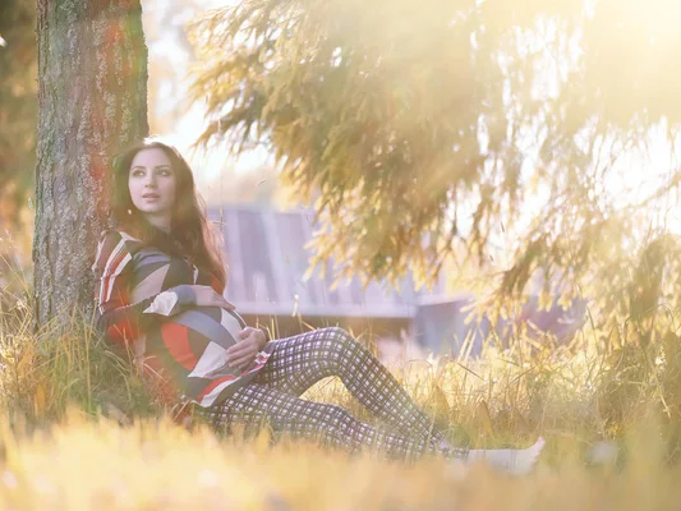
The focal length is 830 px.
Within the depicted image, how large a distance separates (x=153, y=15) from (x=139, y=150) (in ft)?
23.6

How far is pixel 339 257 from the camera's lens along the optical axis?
536 cm

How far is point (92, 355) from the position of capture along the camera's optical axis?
3100 millimetres

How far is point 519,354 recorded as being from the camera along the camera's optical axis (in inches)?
156

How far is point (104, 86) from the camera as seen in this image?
3635 millimetres

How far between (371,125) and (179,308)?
2122 millimetres

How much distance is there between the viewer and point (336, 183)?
5.07m

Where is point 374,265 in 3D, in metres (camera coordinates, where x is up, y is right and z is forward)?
(-0.06, 0.22, 5.29)

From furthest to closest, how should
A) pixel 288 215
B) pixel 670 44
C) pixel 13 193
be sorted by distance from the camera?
1. pixel 288 215
2. pixel 13 193
3. pixel 670 44

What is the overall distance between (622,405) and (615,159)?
178cm

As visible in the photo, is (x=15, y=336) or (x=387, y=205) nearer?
(x=15, y=336)

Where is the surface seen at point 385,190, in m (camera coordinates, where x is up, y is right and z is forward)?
(0.39, 0.27, 5.02)

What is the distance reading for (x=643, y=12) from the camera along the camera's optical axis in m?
4.22

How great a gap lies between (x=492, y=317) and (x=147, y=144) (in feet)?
8.98

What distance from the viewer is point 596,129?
4517mm

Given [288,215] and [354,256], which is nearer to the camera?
[354,256]

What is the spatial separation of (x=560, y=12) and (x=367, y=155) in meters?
1.33

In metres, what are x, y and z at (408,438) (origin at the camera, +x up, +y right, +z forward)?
(-0.60, 0.22, 2.71)

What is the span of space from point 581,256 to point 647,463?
3069 millimetres

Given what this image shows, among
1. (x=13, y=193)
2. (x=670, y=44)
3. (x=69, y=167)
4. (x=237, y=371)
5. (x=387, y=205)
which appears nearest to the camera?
(x=237, y=371)

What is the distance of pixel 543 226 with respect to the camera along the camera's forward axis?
4.80m

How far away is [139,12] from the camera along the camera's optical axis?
151 inches

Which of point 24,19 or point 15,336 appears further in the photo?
point 24,19
